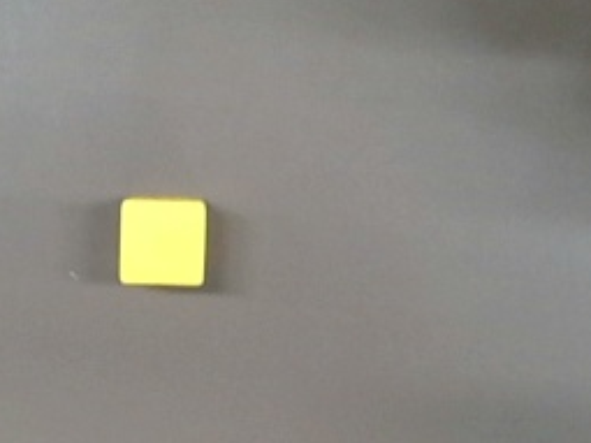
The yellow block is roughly 1.9 in across.
